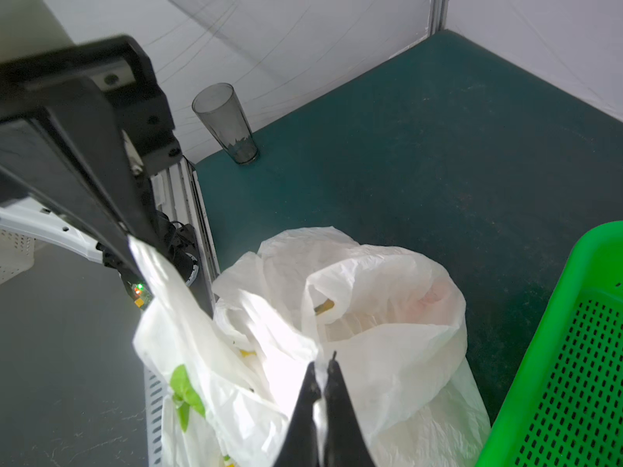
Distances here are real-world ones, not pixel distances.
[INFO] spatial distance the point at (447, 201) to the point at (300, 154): 31.1 centimeters
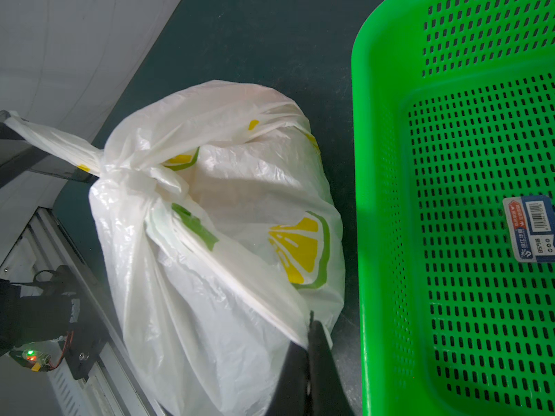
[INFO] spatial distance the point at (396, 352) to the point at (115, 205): 20.0 centimeters
